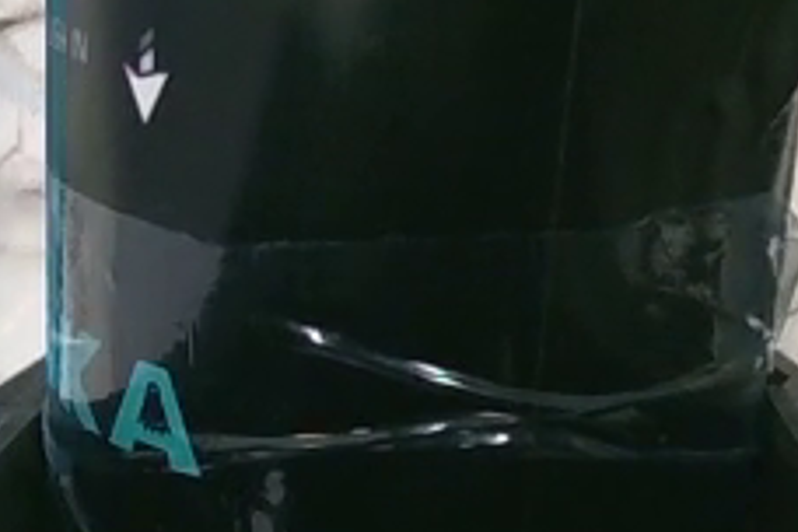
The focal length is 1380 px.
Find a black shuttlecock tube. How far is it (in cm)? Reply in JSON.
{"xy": [421, 120], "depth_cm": 9.4}
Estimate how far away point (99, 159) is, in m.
0.105
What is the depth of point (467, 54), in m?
0.093
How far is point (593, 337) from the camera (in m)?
0.099
